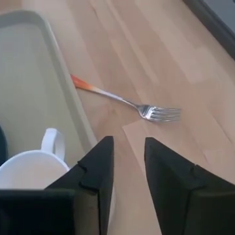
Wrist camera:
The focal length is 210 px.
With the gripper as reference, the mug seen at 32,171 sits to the left.
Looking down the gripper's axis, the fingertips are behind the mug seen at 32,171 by 9 centimeters.
